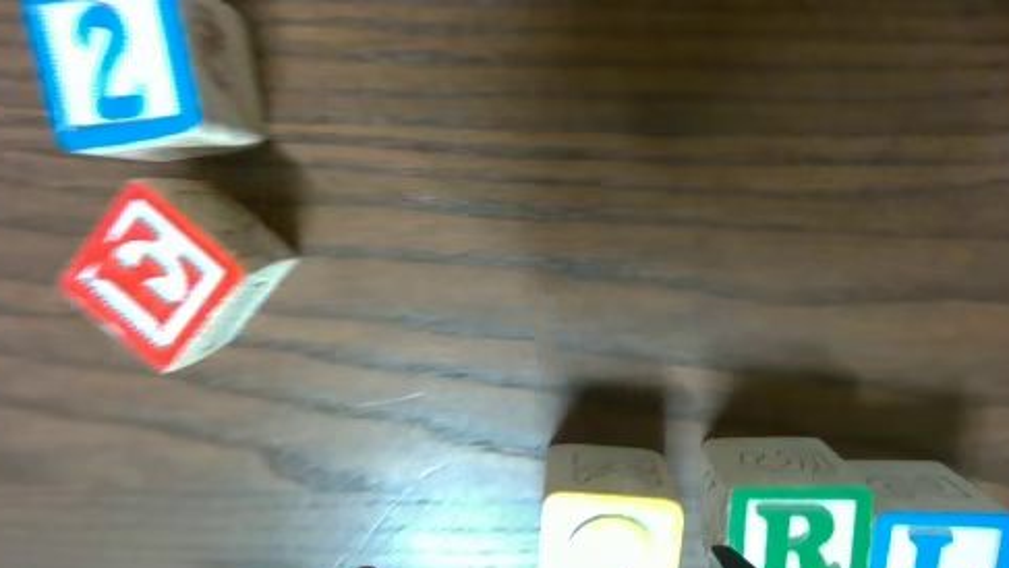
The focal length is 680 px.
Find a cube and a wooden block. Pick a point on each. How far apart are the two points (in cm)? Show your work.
Cube: at (794, 494), depth ≈ 13.9 cm
Wooden block: at (146, 61), depth ≈ 12.8 cm
Gap across the image ≈ 15.4 cm
Depth gap = 13.9 - 12.8 = 1.1 cm
Distance = √(gap across the image² + depth gap²) = √(15.4² + 1.1²) = 15.4 cm
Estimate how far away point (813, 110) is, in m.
0.151
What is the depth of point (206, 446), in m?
0.178
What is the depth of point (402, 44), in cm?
15.3
